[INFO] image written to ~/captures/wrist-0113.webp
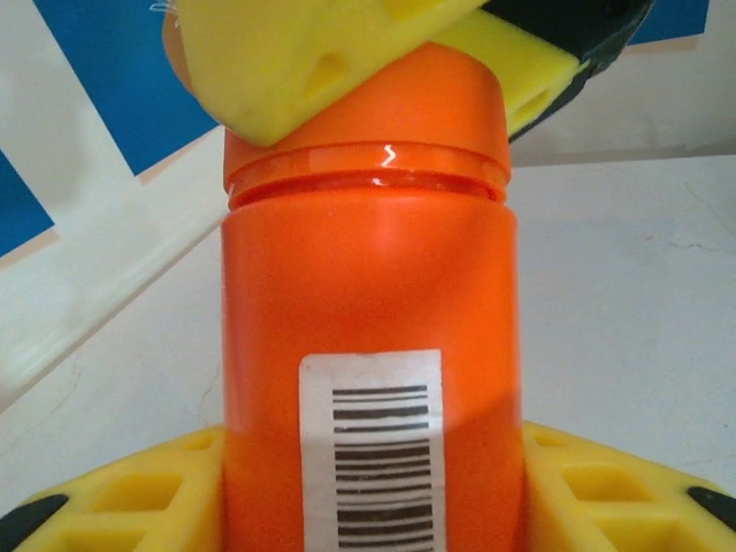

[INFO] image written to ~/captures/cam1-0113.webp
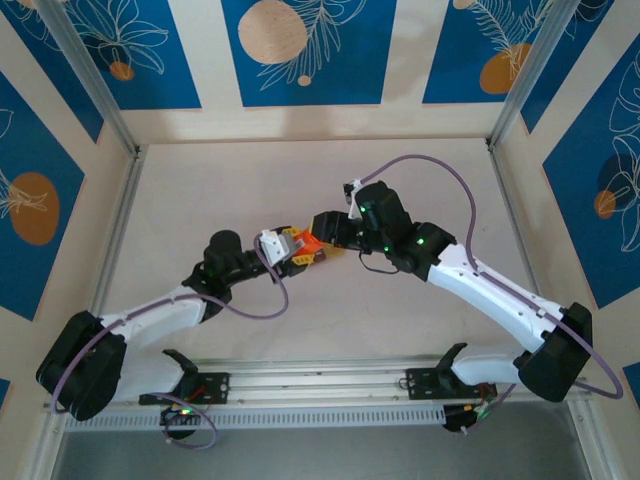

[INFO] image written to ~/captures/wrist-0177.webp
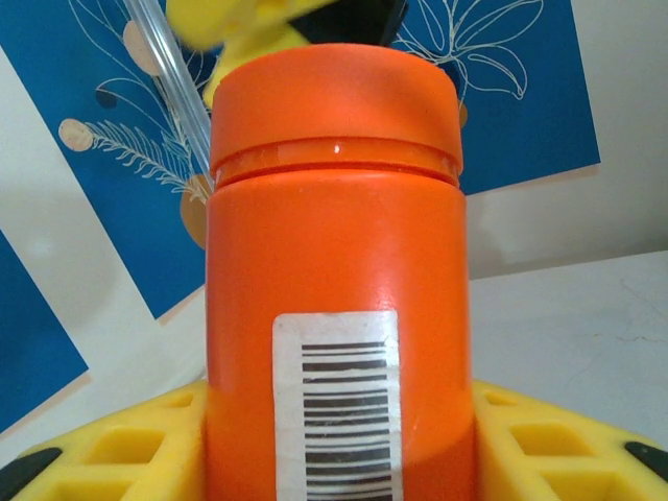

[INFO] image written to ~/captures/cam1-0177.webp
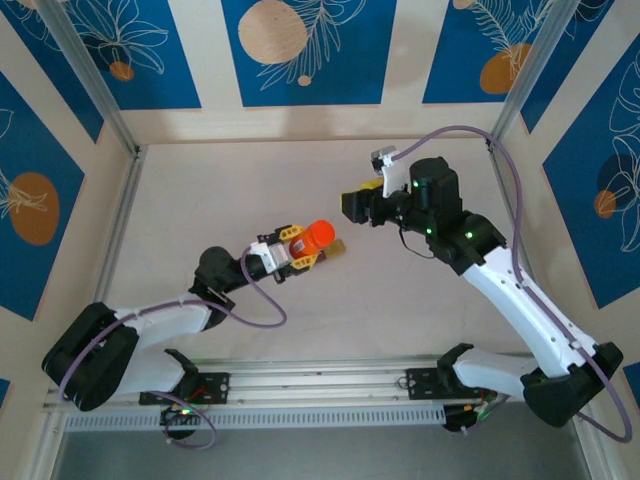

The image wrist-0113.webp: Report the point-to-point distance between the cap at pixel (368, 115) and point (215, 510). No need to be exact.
0.06 meters
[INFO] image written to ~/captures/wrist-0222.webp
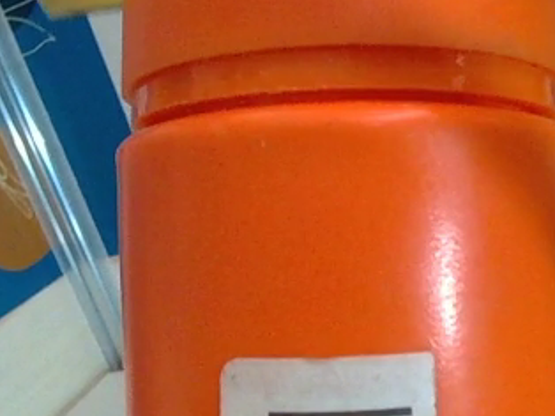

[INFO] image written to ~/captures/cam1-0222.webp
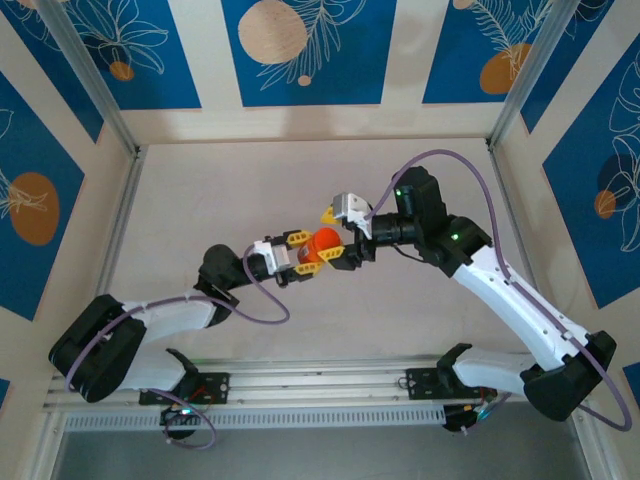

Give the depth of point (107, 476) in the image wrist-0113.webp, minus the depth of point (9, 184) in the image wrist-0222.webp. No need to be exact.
-0.75 meters
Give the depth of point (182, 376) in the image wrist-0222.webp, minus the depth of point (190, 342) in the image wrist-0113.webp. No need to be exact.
-0.42 meters
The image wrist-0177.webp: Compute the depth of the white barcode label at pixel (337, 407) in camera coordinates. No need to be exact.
0.06 meters
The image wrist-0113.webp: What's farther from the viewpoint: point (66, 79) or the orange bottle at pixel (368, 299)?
point (66, 79)
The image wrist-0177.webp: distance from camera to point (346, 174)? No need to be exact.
0.06 meters
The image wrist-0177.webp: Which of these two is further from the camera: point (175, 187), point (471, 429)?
point (175, 187)
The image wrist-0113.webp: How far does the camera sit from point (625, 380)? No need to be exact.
0.32 meters
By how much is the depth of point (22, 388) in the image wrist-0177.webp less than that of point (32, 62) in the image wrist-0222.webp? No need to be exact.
0.33 meters
